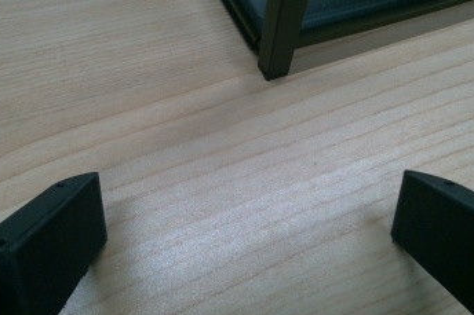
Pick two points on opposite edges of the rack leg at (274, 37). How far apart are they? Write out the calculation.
Physical size ≈ 1.2 cm
Edge pixels: (260, 35), (298, 42)
Apparent size = √((298 − 260)² + (42 − 35)²) = 39 px
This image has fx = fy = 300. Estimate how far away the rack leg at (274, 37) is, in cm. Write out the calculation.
Depth = focal length × physical size / apparent size = 300 × 1.2 / 39 = 9.2 cm
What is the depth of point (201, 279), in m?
0.077
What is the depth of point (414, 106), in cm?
10.1
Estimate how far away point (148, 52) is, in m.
0.110
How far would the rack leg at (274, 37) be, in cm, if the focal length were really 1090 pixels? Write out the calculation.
Depth = focal length × physical size / apparent size = 1090 × 1.2 / 39 = 33.5 cm
